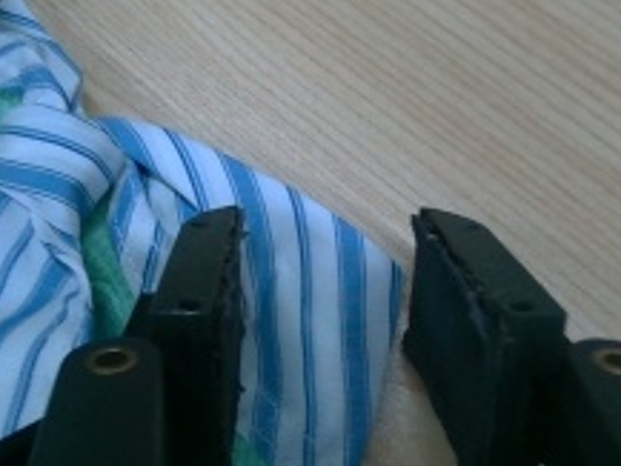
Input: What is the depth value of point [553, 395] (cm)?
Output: Approx. 7.1 centimetres
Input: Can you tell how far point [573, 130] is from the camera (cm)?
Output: Approx. 12.5 centimetres
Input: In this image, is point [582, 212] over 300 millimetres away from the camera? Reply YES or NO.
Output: NO
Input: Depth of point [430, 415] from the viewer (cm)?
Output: Approx. 10.9 centimetres
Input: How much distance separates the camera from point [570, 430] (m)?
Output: Approx. 0.066 metres
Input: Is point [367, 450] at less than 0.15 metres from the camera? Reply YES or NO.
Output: YES
